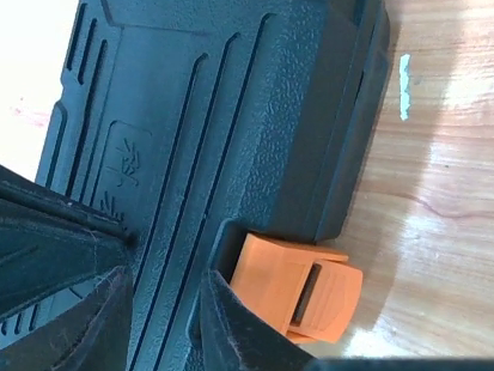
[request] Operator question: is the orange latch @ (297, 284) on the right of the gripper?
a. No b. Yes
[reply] b.
